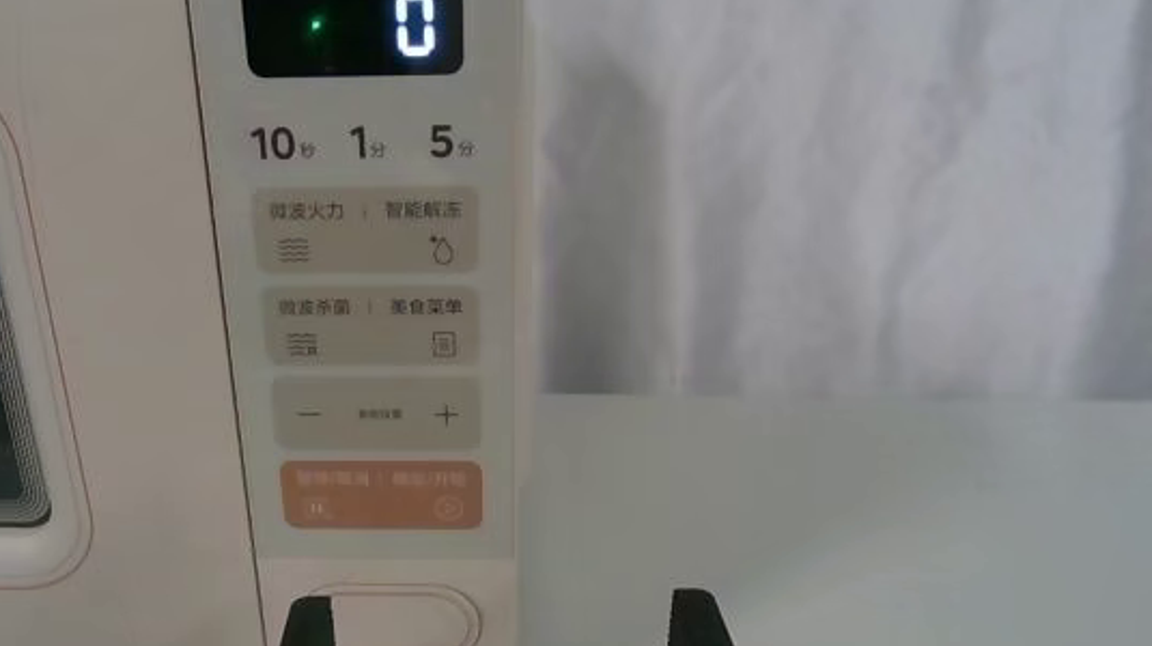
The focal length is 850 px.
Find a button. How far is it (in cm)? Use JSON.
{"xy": [321, 412], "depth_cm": 23.7}
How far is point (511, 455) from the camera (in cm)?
24.1
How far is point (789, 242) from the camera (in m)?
0.554
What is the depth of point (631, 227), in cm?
56.0
